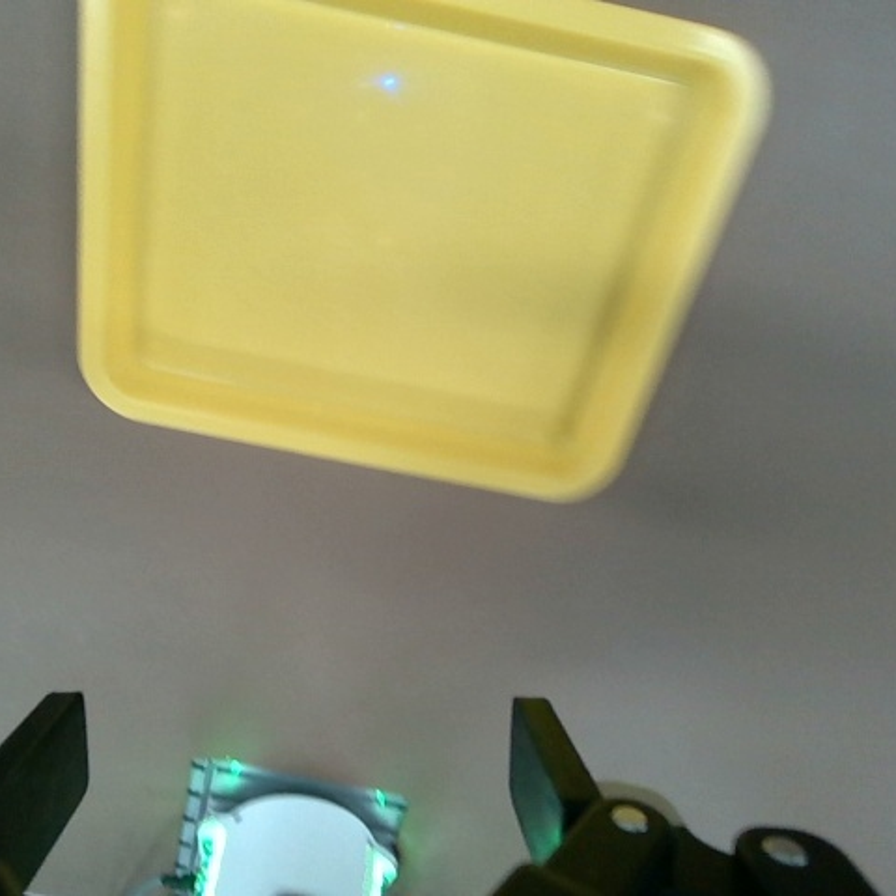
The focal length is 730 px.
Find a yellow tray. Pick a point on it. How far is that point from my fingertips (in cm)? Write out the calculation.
Where the fingertips would meet: pixel (308, 713), depth ≈ 16.4 cm
Yellow tray: pixel (398, 234), depth ≈ 41.8 cm
Ahead = object depth - fingertip depth = 41.8 - 16.4 = 25.4 cm
Right of the fingertips ≈ 3.6 cm
Down from the fingertips ≈ -18.5 cm
Distance = √(ahead² + right² + down²) = √(25.4² + 3.6² + (-18.5)²) = 31.6 cm
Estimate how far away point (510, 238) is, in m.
0.416
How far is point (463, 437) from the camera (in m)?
0.468
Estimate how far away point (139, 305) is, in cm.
44.5
